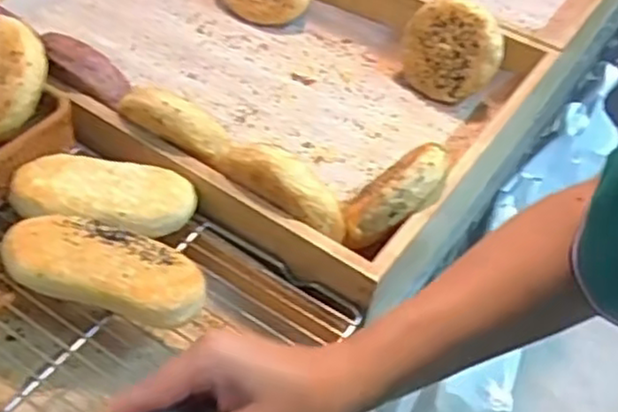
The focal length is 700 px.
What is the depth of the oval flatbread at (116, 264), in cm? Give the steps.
Edges: (3, 238), (206, 299)
True size ≈ 15.6 cm
Apparent size = √((206 - 3)² + (299 - 238)²) = 212 px
Depth = focal length × true size / apparent size = 700 × 15.6 / 212 = 51.5 cm
